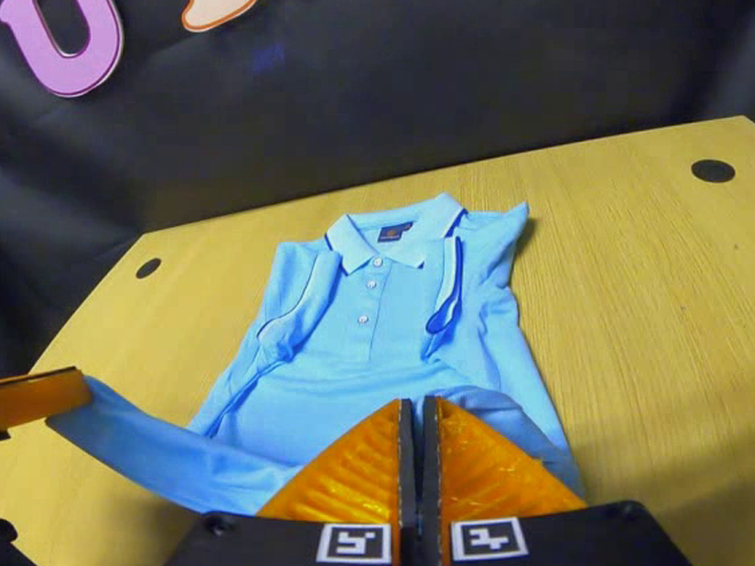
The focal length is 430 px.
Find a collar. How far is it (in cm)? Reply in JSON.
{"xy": [434, 214], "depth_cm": 49.1}
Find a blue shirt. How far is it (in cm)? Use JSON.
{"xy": [387, 321], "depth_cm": 38.2}
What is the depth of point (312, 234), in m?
0.559
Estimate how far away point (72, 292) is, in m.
0.642
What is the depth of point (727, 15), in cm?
43.2
